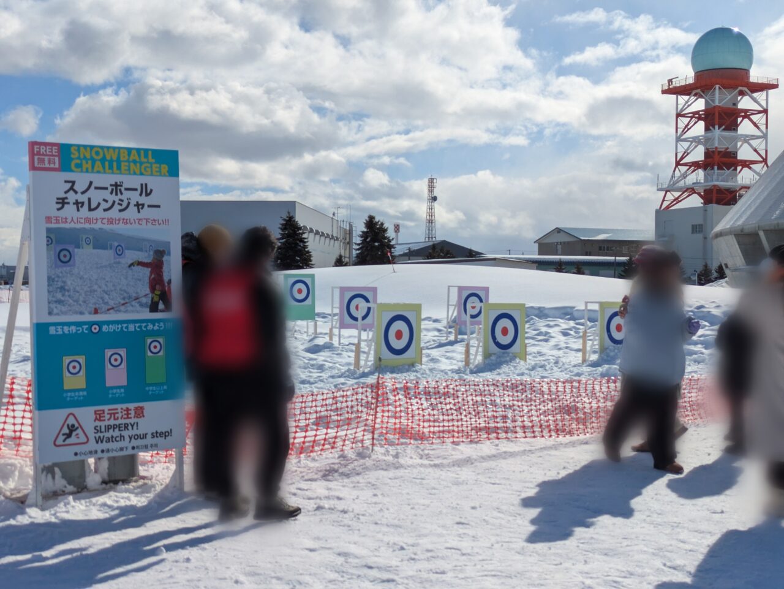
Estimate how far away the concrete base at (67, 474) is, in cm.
373.6
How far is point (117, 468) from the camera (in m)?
3.930
